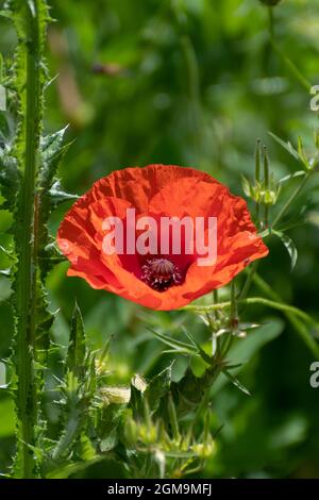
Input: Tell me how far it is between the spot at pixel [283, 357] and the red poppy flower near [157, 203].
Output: 27 cm
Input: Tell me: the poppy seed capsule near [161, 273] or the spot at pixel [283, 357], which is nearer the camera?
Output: the poppy seed capsule near [161, 273]
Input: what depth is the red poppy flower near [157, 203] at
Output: 50 cm
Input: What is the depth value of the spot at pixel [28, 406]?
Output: 48 cm
